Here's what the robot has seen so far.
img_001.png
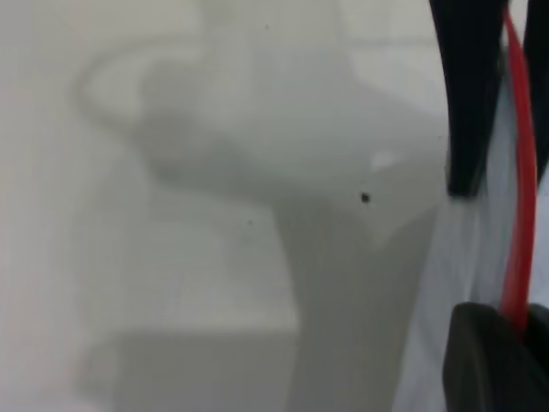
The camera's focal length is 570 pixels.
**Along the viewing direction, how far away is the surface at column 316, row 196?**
It's about 268mm away.

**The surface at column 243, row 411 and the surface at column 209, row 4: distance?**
It's about 189mm.

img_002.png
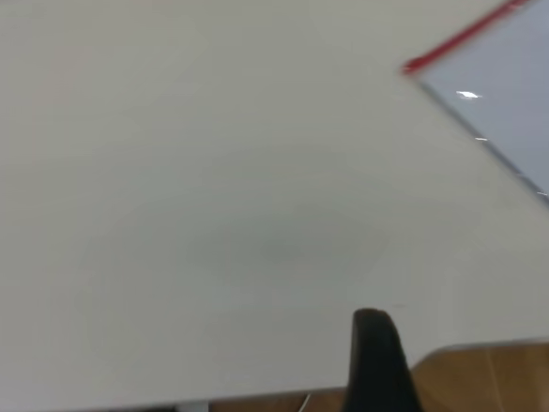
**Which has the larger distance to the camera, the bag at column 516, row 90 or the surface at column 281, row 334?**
Probably the bag at column 516, row 90.

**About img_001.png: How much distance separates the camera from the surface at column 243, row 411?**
Roughly 240mm.

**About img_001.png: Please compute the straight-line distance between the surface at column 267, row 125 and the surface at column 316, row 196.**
41mm or so.

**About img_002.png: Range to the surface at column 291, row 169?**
The camera is 534mm from the surface at column 291, row 169.

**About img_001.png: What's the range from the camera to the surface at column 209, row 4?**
281mm, roughly.

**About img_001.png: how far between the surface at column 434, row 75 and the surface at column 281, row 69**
That's roughly 79mm.

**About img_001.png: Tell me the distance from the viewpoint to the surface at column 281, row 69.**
Roughly 281mm from the viewpoint.

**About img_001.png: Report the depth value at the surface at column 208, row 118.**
268mm, roughly.

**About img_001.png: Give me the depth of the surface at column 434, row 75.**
Its depth is about 294mm.

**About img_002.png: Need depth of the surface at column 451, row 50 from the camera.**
Around 585mm.

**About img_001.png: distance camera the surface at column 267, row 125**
Roughly 273mm from the viewpoint.

